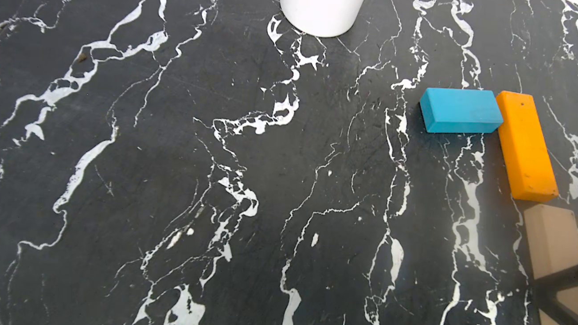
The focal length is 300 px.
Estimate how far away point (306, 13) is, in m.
0.23
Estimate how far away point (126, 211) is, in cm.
17.3
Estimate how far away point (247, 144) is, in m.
0.20
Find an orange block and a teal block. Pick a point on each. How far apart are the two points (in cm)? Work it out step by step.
Orange block: pixel (519, 154), depth ~ 22.7 cm
Teal block: pixel (460, 111), depth ~ 23.0 cm
Difference in the image plane ~ 5.4 cm
Depth difference = 23.0 - 22.7 = 0.3 cm
Distance = sqrt(difference in the image plane**2 + depth difference**2) = sqrt(5.4**2 + 0.3**2) = 5.4 cm
